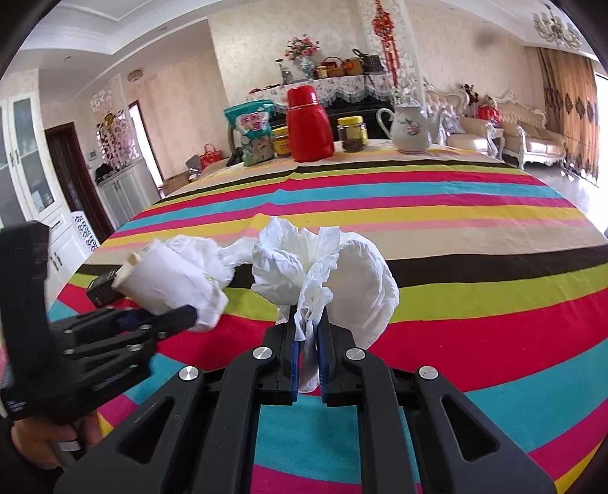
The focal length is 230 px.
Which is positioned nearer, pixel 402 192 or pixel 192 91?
pixel 402 192

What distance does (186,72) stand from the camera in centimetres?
265.3

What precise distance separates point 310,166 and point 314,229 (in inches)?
12.71

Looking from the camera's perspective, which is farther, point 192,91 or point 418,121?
point 192,91

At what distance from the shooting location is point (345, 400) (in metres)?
0.065

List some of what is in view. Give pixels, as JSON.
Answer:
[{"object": "crumpled tissue", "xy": [323, 274]}]

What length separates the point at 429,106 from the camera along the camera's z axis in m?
2.054

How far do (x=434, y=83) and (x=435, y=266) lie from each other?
332.6 centimetres

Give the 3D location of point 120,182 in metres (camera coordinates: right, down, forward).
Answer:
(-2.536, -0.942, 2.359)

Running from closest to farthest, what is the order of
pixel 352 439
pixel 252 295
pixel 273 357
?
pixel 273 357
pixel 352 439
pixel 252 295

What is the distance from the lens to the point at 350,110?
2.022 m

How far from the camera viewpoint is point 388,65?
1729mm

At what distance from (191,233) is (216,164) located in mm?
2806

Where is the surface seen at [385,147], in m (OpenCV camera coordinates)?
(0.245, -0.321, 0.647)

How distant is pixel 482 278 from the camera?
0.611 ft

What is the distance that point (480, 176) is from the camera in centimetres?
38.2

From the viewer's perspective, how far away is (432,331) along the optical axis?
161 millimetres

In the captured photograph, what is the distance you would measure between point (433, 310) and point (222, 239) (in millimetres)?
314
